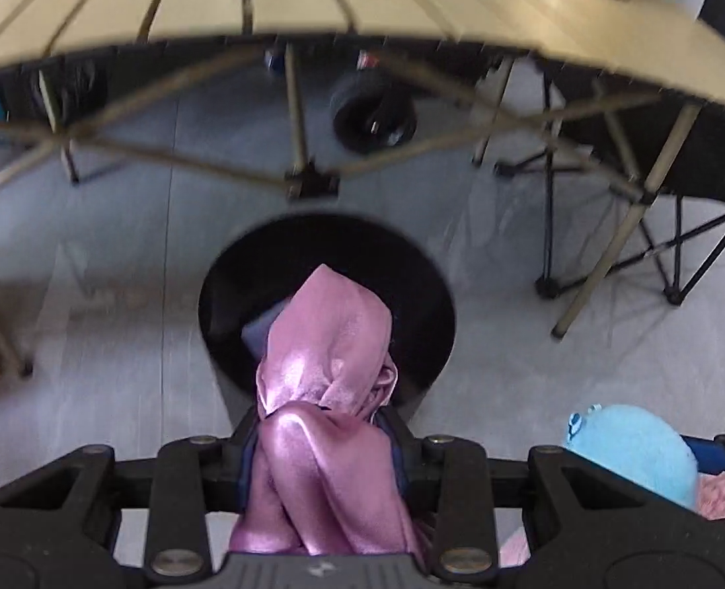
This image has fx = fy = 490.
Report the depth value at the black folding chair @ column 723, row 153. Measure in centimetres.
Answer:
Depth: 64.6cm.
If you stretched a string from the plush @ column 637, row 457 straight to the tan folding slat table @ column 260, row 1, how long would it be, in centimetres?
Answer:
Around 33.1cm, point to point.
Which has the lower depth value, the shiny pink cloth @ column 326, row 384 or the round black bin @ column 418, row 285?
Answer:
The shiny pink cloth is closer to the camera.
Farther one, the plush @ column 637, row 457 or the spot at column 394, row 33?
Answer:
Looks like the spot at column 394, row 33.
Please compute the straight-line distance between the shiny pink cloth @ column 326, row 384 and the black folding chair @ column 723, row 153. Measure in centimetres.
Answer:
That's roughly 85.0cm.
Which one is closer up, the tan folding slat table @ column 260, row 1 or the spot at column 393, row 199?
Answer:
The tan folding slat table @ column 260, row 1 is in front.
